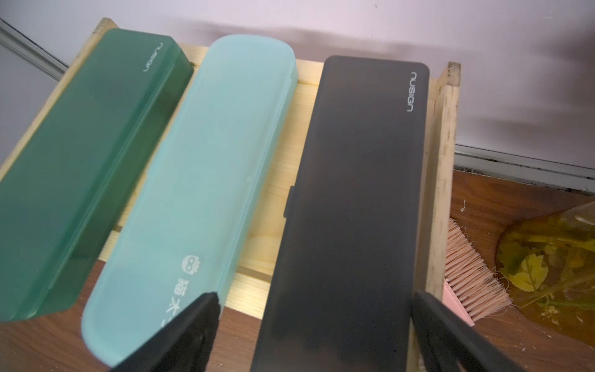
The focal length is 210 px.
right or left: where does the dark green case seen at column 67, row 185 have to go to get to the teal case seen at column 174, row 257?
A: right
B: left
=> A
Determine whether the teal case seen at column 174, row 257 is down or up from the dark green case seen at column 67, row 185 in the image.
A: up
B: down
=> B
